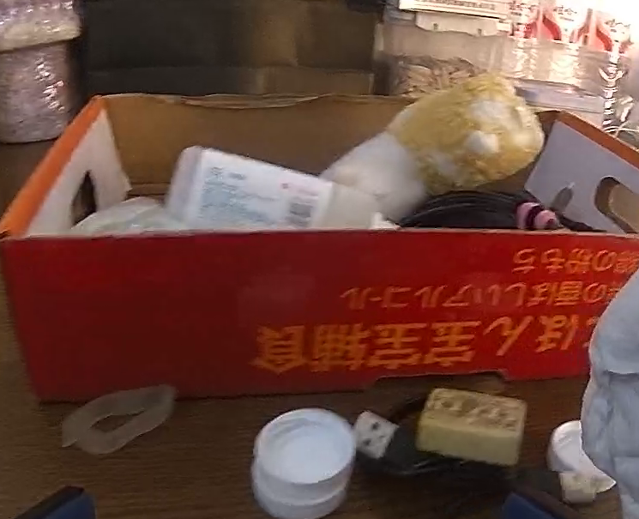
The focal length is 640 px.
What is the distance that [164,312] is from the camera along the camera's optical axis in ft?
0.698

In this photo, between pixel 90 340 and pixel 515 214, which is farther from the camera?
pixel 515 214

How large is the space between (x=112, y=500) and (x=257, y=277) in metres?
0.088

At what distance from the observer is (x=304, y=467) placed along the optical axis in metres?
0.183

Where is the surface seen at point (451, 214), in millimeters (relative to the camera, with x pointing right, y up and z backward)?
(71, 25, -341)

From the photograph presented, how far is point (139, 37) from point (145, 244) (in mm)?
399

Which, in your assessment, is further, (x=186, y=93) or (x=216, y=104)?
(x=186, y=93)

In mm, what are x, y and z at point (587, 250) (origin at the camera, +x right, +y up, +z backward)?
(101, 5, -228)

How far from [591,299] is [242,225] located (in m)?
0.145

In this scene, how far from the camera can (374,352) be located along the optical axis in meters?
0.236

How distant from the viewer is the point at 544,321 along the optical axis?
0.242 m

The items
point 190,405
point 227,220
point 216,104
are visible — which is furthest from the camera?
point 216,104

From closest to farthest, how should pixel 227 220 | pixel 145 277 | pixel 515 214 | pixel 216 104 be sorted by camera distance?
1. pixel 145 277
2. pixel 227 220
3. pixel 515 214
4. pixel 216 104

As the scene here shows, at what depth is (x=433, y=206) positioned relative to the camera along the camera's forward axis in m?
0.348

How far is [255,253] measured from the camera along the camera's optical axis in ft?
0.680

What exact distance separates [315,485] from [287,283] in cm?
6.9

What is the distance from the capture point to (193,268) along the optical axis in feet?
0.677

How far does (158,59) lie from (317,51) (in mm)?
142

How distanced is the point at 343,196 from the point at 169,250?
95 mm

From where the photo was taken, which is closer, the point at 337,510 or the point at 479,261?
the point at 337,510

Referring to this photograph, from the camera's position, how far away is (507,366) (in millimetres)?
251

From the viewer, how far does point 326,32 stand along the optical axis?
55.0 cm

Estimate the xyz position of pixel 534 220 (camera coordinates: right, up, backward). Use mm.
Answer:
(105, 21, -300)
